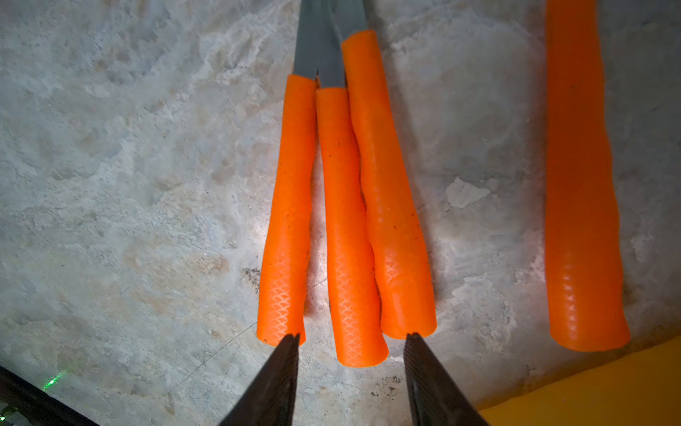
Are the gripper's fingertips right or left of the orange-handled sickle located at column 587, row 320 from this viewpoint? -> left
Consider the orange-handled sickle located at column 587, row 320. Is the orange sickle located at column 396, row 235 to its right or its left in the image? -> left
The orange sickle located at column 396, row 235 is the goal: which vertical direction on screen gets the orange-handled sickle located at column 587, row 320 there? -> up
